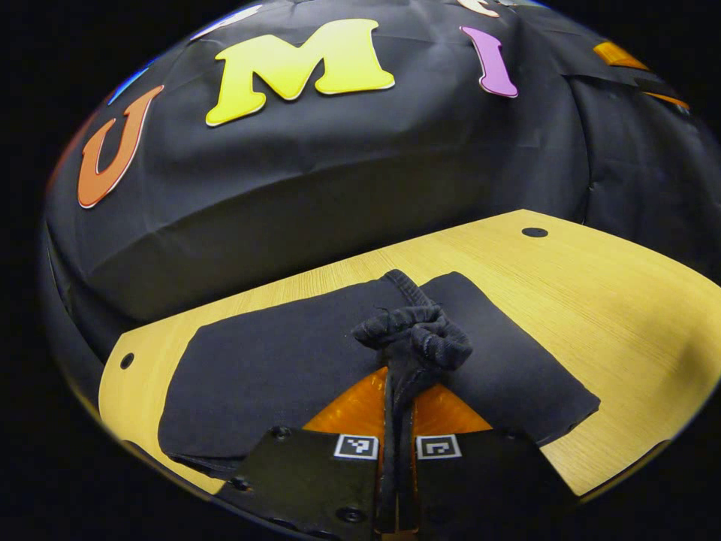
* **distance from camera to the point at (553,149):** 38.6cm
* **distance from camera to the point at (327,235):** 39.9cm
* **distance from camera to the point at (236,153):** 30.1cm
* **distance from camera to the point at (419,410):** 9.4cm
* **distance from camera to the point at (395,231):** 42.6cm
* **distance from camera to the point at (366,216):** 39.9cm
